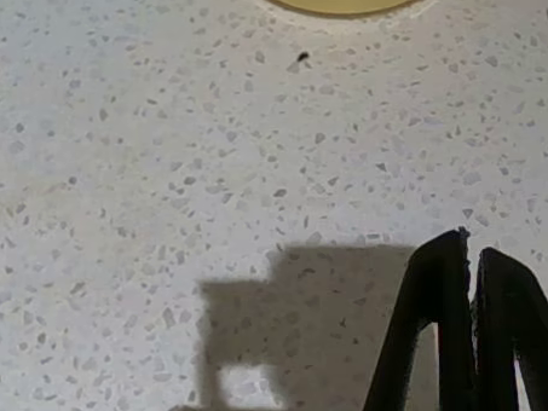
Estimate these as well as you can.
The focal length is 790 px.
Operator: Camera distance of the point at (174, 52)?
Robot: About 28.2 cm.
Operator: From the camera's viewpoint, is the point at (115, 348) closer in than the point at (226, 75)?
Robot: yes
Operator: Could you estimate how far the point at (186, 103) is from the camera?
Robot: I'd estimate 27.3 cm.
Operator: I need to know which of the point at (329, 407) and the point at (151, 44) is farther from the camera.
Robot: The point at (151, 44) is further.
